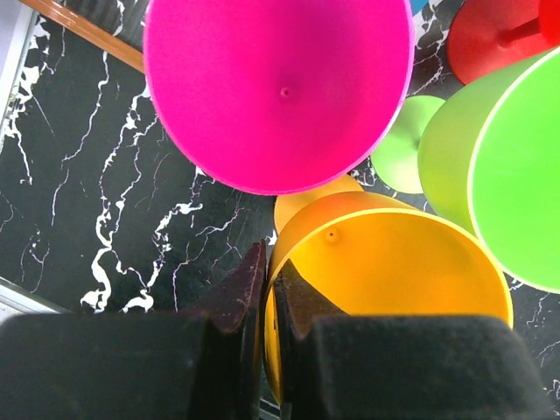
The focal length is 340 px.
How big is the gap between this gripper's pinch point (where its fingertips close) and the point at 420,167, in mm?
81

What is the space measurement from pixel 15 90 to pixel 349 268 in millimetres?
296

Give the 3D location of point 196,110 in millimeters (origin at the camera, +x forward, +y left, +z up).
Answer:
(128, 29, 38)

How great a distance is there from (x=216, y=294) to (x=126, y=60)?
19.4 centimetres

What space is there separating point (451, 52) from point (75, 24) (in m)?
0.256

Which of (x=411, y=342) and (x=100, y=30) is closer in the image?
(x=411, y=342)

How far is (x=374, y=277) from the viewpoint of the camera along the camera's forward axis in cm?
17.2

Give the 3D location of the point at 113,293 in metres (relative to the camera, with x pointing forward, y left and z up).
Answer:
(0.312, 0.147, -0.074)

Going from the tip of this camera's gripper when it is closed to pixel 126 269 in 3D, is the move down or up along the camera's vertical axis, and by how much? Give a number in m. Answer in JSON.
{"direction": "down", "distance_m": 0.032}

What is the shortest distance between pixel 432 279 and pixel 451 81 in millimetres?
178

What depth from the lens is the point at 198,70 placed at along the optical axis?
0.134 m

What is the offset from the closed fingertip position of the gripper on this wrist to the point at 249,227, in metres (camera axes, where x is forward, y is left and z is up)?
(0.139, 0.018, 0.007)

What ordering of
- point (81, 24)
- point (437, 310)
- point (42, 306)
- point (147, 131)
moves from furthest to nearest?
point (42, 306) > point (147, 131) > point (81, 24) > point (437, 310)

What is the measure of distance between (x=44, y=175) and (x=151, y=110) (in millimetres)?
113

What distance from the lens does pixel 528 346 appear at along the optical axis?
298 millimetres

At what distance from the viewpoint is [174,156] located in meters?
0.278

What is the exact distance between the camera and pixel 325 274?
184 mm

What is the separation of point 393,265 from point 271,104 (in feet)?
0.355

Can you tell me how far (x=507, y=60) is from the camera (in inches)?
9.59

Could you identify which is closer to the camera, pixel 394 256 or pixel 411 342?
pixel 411 342

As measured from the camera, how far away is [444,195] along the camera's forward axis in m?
0.132

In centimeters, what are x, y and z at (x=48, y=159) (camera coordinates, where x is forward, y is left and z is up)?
(28.6, 19.0, 4.4)

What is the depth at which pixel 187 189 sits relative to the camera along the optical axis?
0.284 m

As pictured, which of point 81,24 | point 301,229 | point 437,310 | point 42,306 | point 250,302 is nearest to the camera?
point 250,302

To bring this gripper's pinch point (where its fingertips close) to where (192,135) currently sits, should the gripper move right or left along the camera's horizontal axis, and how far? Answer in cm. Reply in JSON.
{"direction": "left", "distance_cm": 2.6}

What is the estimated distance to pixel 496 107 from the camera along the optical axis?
0.102 m

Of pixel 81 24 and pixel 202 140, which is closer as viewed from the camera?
pixel 202 140
